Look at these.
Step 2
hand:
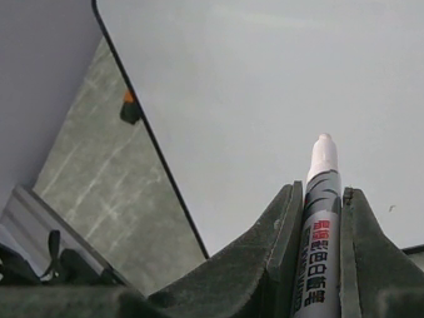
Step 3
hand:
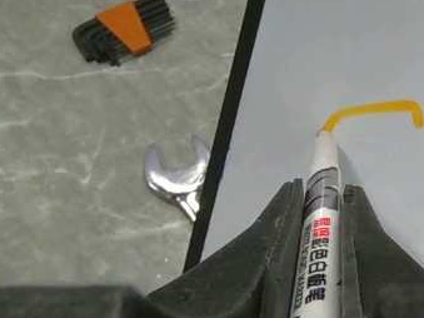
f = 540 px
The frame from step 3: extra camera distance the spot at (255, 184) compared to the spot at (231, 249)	84 mm
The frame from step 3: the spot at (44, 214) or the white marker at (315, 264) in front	The white marker at (315, 264)
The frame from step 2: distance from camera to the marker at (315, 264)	108 mm
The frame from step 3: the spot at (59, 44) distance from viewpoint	456 mm
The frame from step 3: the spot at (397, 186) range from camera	166 mm
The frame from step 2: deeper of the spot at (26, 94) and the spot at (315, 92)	The spot at (26, 94)
